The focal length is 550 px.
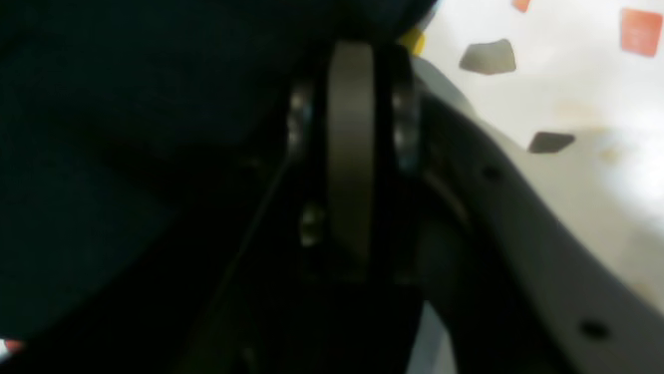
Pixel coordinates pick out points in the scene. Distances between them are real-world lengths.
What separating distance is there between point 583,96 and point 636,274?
0.114ft

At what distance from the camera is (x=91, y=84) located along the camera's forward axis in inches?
5.40

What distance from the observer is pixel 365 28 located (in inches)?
4.14

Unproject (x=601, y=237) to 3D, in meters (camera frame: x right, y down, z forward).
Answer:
(0.051, 0.009, 0.100)

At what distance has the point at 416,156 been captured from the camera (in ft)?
0.281

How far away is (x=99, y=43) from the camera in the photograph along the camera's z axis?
0.134m

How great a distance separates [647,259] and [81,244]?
0.133m

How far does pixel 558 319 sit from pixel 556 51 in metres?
0.056

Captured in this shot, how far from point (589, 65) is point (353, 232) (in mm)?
51

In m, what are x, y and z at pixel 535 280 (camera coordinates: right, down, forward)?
(0.023, 0.011, 0.062)

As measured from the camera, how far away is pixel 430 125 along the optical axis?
0.294ft

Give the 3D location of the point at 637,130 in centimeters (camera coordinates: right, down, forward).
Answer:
(5.4, -1.0, 9.2)

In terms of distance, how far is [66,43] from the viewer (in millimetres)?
137

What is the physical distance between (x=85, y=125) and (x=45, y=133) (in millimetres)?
13

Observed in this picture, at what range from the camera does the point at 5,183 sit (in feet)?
0.503

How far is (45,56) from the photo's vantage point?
0.140m

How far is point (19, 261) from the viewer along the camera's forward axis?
15.8cm
